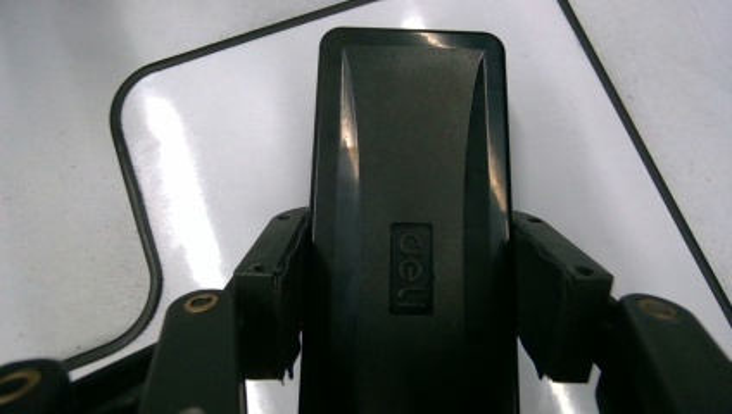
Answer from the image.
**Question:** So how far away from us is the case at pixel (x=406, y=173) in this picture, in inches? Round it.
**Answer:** 3 inches.

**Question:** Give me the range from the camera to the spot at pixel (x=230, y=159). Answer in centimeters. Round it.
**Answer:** 12 centimeters.

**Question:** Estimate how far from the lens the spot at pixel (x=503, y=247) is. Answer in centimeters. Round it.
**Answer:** 8 centimeters.

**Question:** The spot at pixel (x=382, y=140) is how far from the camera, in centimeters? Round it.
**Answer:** 8 centimeters.

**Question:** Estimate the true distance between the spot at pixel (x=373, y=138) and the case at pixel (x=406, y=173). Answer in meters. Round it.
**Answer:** 0.01 meters.

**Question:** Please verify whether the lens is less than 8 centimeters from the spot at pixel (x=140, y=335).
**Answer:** Nope.

